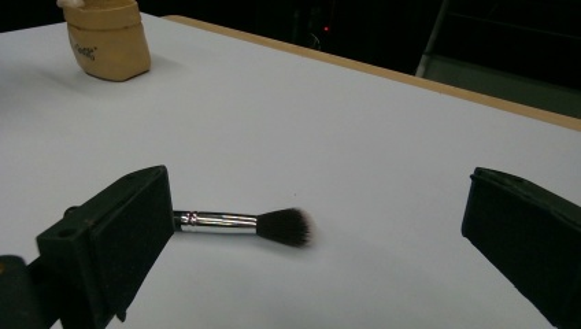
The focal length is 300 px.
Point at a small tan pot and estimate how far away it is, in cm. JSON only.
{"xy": [107, 40], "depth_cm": 31.6}
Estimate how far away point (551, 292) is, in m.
0.066
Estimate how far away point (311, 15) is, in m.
1.828
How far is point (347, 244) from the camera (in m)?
0.184
